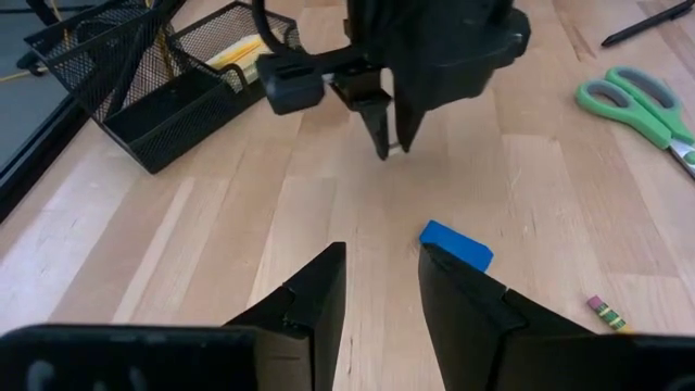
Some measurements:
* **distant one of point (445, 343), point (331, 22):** point (331, 22)
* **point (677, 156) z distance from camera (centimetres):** 27.9
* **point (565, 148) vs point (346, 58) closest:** point (346, 58)
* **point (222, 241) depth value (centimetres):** 27.3
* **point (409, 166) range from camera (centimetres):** 30.1
